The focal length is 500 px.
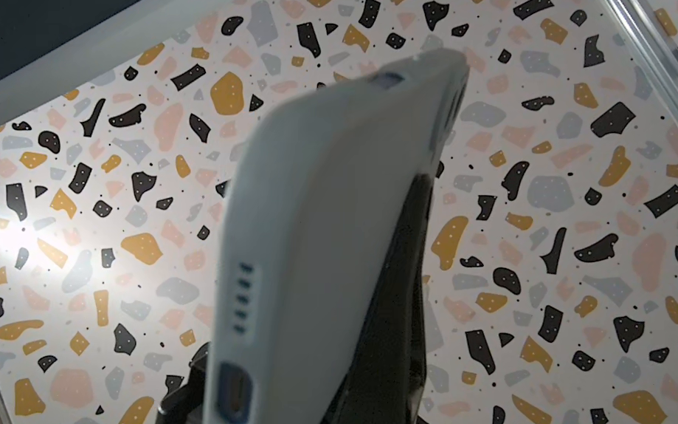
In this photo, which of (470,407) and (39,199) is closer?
(470,407)

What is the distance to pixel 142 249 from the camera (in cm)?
71.7

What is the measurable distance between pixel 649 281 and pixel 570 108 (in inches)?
9.66

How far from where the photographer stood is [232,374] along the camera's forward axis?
0.217 feet

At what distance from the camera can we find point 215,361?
66 millimetres

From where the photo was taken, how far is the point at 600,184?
0.71 metres

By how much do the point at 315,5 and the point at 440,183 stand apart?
32.6cm

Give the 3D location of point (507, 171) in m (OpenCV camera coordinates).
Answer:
(0.236, -0.050, 0.723)

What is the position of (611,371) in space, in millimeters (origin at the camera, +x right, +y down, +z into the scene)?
(357, 198, 646)

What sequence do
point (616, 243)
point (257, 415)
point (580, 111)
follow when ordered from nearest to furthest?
1. point (257, 415)
2. point (616, 243)
3. point (580, 111)

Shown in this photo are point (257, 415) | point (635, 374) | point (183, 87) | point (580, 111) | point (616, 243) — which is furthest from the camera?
point (183, 87)

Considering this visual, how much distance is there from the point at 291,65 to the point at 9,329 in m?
0.55

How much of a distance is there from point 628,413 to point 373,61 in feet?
1.88

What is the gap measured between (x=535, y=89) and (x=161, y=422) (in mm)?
719

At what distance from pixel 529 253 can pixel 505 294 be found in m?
0.06

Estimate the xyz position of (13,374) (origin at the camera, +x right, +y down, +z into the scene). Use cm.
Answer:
(-46.0, 21.4, 66.2)

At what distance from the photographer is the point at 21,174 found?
74.8cm

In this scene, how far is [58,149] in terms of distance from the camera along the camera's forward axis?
2.495 ft

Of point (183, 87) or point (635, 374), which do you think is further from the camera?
point (183, 87)

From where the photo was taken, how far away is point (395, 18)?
0.79 metres

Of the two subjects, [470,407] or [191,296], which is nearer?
[470,407]

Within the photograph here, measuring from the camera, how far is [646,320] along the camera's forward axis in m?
0.66

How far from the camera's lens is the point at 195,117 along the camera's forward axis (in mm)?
772
